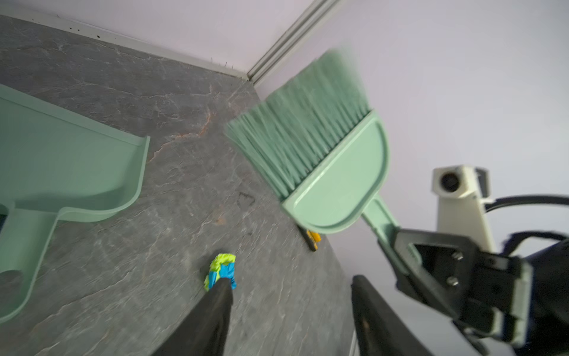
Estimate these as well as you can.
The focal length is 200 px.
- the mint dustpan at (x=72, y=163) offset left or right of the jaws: Left 23 cm
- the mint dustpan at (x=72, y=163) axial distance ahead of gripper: 14 cm
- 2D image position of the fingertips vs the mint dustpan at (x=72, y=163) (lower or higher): Lower
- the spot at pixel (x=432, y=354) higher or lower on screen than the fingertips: Lower
